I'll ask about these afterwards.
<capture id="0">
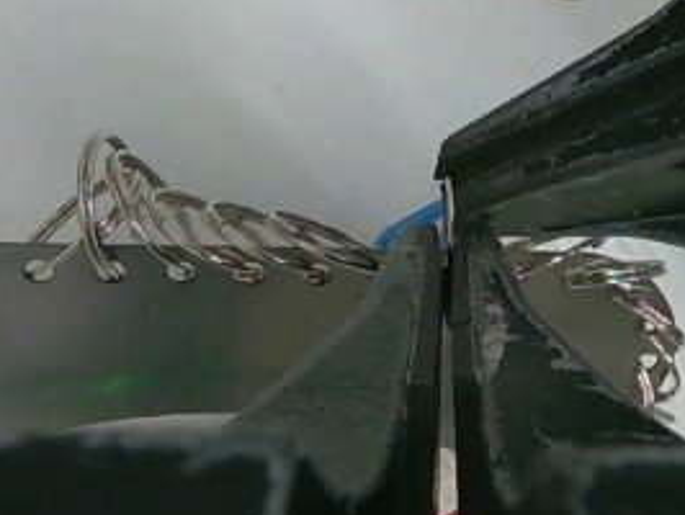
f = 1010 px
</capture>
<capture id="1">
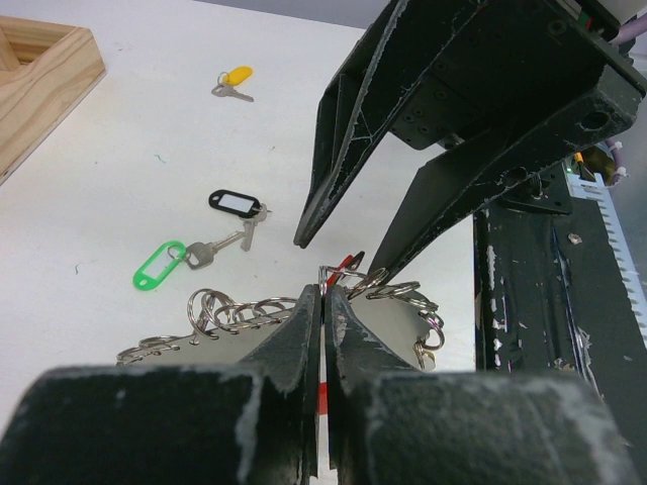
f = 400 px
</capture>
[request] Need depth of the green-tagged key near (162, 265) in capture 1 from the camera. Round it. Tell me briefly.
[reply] The depth is 0.31m.
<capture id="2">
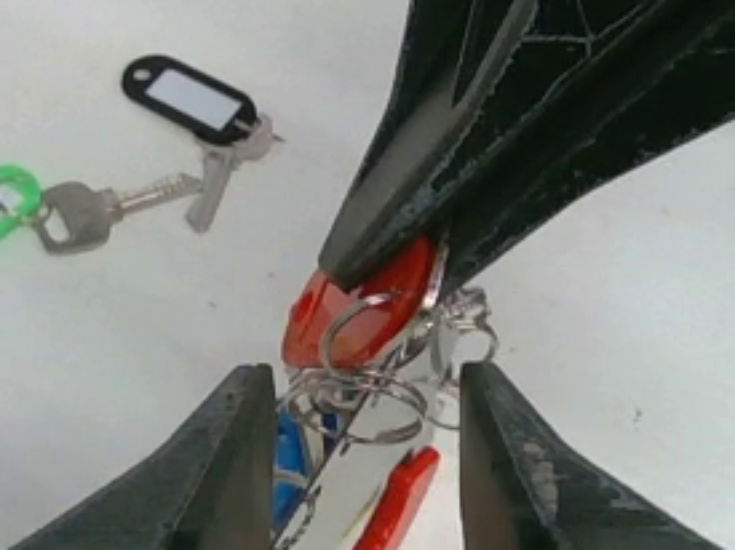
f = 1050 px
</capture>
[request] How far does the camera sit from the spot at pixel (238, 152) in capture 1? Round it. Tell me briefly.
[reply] Roughly 0.40m.
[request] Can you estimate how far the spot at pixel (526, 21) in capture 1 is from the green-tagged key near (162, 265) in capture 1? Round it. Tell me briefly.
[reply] Approximately 0.28m.
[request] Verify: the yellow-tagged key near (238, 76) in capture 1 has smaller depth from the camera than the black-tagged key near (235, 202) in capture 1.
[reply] No
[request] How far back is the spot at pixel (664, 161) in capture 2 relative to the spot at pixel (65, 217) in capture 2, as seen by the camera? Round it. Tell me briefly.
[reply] The gap is 0.07m.
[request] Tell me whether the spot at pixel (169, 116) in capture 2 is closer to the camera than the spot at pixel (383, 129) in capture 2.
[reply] No
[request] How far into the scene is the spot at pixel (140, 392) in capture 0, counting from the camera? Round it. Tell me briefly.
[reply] The depth is 0.16m.
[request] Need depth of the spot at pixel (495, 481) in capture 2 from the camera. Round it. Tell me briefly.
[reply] Its depth is about 0.10m.
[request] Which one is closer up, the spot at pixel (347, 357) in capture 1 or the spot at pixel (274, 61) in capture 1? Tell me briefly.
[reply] The spot at pixel (347, 357) in capture 1 is closest.
